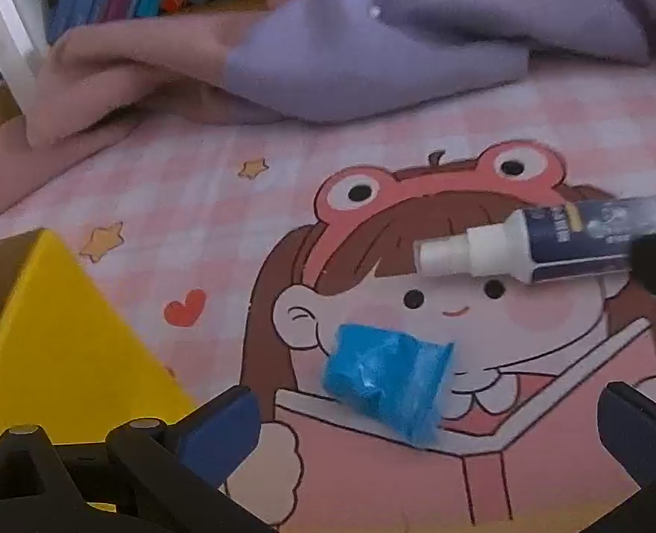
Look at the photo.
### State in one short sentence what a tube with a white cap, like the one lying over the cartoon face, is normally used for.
It is normally used for storing and squeezing out a paste or cream.

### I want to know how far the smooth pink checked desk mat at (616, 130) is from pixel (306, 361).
22.5cm.

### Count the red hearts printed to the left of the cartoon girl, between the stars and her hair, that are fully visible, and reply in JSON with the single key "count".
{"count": 1}

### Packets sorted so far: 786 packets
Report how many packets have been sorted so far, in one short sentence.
So far, 786 packets have been sorted.

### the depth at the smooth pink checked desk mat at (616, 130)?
29.3cm.

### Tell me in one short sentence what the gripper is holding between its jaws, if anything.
The gripper isn't holding anything between its jaws.

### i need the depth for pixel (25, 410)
13.0cm.

